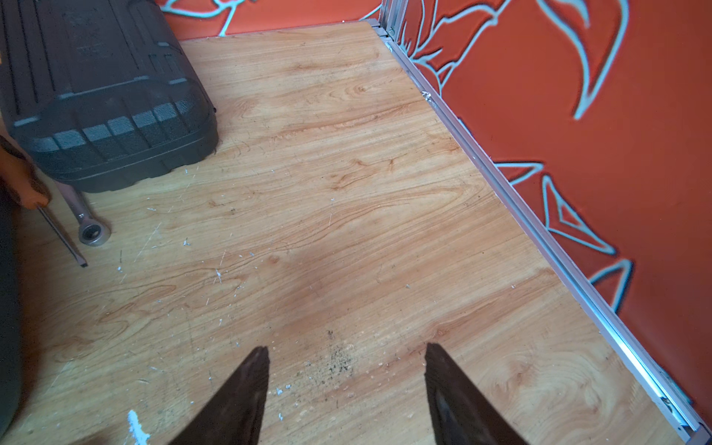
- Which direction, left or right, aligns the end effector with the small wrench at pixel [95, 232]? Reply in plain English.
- From the hand's current position, the small wrench at pixel [95, 232] is to the left.
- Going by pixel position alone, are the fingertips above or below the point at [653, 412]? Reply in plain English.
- In the camera image, the fingertips are above the point at [653, 412].
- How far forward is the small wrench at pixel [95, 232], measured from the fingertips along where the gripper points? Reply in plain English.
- Ignoring sideways offset, the small wrench at pixel [95, 232] is ahead of the fingertips along the tool axis by 12.6 cm.
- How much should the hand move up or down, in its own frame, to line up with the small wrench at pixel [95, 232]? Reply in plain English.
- The gripper's vertical error to the small wrench at pixel [95, 232], expressed in its own frame, is 2.1 cm down.
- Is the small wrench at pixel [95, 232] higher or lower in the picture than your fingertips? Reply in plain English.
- The small wrench at pixel [95, 232] is higher in the picture.
